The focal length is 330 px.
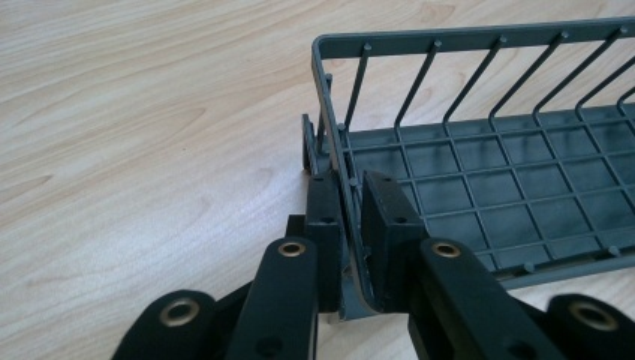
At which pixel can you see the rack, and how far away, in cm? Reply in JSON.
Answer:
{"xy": [478, 180], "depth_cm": 20.0}

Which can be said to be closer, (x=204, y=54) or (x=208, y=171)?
(x=208, y=171)

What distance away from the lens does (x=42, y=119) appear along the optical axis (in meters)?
0.212

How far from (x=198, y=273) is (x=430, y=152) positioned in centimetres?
15.7

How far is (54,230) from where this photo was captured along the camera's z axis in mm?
183

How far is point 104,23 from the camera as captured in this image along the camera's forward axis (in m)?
0.249

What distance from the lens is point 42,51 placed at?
234 mm

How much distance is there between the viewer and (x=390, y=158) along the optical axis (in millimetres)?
204

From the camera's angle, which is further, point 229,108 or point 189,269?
point 229,108

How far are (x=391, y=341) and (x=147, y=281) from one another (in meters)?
0.135

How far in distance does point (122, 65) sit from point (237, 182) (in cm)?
12.8

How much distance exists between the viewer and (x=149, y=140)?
21.1 centimetres

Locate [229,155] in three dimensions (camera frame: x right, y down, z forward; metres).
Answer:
(-0.057, -0.016, 0.210)

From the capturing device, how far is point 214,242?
0.611 ft

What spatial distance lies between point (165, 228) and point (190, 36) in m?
0.152

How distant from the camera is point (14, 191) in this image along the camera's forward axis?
0.191m

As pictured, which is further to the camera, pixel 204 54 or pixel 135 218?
pixel 204 54

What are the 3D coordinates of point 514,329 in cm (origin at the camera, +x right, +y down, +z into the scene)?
(3.1, 2.4, 5.1)
